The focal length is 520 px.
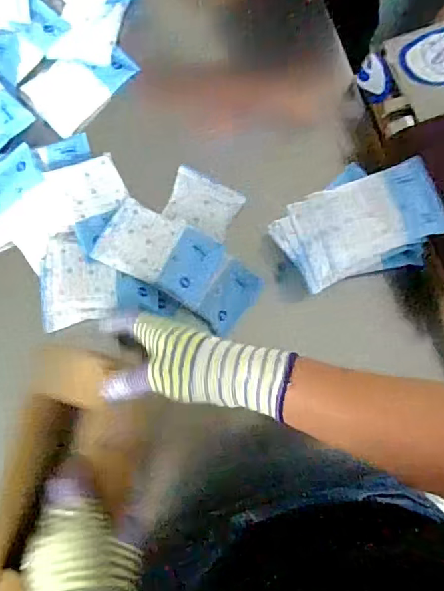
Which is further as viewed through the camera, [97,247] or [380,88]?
[380,88]

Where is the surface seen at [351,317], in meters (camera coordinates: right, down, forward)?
(0.183, 0.033, 0.774)

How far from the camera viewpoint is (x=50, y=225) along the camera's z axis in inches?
24.05

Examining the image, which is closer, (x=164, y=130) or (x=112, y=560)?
(x=112, y=560)

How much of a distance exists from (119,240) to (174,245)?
0.06 meters

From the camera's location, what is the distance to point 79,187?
618 millimetres

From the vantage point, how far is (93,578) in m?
0.39

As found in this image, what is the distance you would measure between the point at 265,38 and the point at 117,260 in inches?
21.68

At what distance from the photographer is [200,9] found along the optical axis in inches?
36.68

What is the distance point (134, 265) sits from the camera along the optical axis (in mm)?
588

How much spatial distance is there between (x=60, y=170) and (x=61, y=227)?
7.0 centimetres

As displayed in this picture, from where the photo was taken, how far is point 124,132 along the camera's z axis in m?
1.06

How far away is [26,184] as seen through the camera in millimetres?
606

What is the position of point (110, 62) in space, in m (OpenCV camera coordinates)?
(-0.145, -0.297, 0.663)

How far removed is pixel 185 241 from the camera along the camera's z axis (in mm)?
603

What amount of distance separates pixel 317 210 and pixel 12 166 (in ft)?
1.20

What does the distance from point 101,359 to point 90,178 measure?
25.5cm

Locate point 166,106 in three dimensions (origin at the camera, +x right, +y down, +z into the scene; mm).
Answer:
(-113, -369, 1021)

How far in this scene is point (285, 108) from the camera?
935mm

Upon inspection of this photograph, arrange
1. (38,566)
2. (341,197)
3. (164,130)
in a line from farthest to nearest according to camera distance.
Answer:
(164,130), (341,197), (38,566)

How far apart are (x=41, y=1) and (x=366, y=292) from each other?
58.9 centimetres

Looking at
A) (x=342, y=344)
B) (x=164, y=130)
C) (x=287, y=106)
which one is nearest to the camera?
(x=342, y=344)

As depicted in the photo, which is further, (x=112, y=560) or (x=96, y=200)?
(x=96, y=200)
